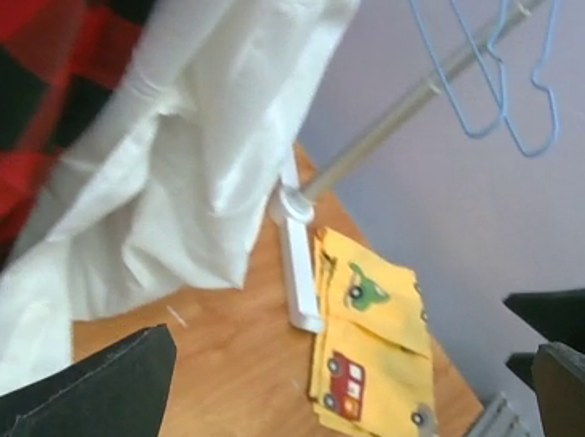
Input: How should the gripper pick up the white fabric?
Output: Pinch a loose fold gently and lift slowly so it doesn't snag or pull other things along.
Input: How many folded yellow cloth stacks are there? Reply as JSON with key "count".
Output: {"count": 1}
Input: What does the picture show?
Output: A tilted view of a clothes rack with blue hangers, white and red-and-black checked fabric, and folded yellow cloth with vehicle prints on a wooden surface.
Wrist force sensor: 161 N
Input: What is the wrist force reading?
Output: 161 N
Input: Given the gripper's current pointing direction, how far ahead of the fingertips is the spot near (215, 119)? [millimetres] No need to be exact.
Output: 226
